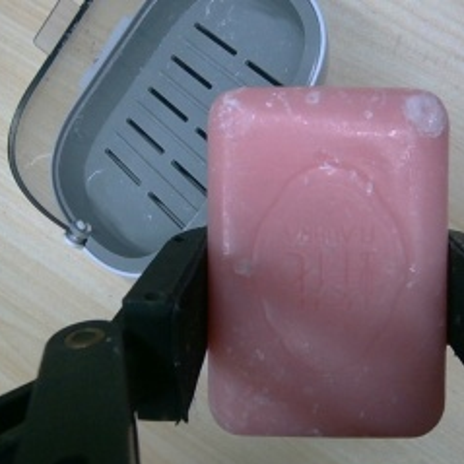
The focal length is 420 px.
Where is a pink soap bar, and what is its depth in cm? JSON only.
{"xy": [327, 156], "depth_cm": 8.2}
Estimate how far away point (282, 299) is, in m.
0.085
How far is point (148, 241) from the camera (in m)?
0.169
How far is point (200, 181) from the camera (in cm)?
16.5
